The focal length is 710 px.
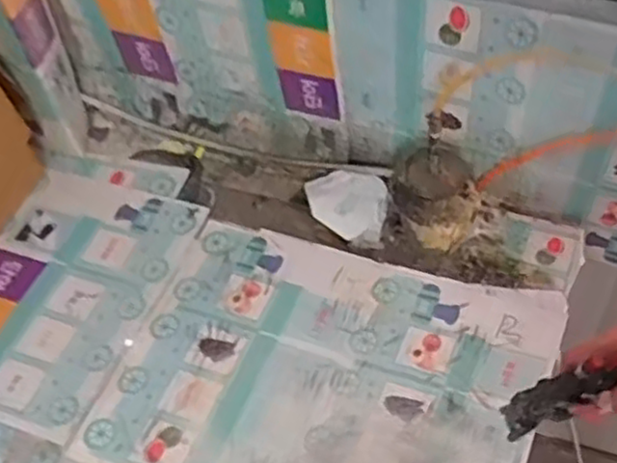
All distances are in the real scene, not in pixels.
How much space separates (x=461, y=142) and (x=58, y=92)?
0.58 metres

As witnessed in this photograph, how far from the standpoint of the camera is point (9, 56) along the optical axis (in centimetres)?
110.6

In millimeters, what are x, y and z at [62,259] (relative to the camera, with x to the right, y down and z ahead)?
(-342, 50, 1082)

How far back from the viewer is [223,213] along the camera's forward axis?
43.47 inches

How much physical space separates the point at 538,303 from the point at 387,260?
0.720ft

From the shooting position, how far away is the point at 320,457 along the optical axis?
0.83 metres

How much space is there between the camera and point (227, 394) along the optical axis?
0.90 meters

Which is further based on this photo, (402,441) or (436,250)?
(436,250)

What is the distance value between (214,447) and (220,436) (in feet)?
0.05

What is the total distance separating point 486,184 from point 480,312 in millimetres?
202

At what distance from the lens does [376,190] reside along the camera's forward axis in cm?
105.6

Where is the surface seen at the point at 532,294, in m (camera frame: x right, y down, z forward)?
(0.306, 0.086, 0.930)

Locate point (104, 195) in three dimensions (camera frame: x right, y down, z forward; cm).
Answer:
(-29.5, -4.3, 114.6)

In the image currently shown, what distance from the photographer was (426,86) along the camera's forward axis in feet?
3.12

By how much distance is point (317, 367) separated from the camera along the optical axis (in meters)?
0.91

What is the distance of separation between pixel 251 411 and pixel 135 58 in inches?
22.44

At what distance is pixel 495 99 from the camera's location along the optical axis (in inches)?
36.44

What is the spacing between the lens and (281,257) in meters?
1.03

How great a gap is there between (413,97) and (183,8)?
328mm

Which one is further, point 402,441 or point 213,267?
point 213,267
